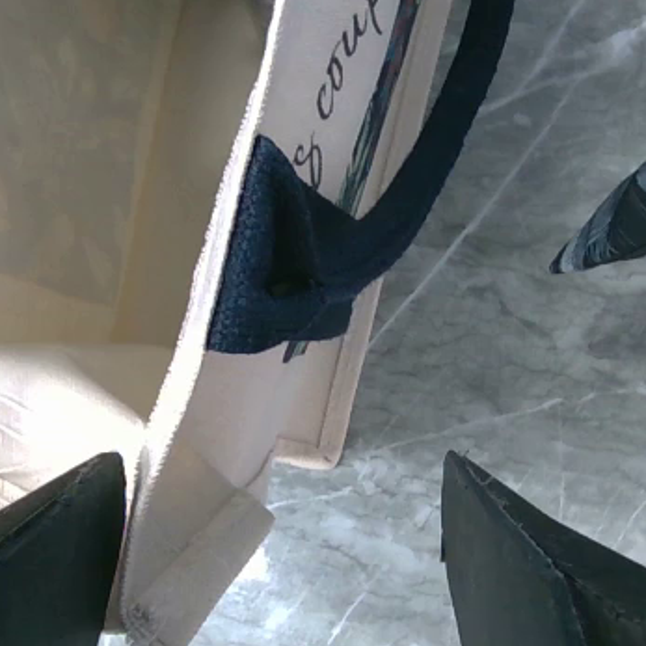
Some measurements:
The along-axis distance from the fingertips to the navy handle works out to two centimetres.
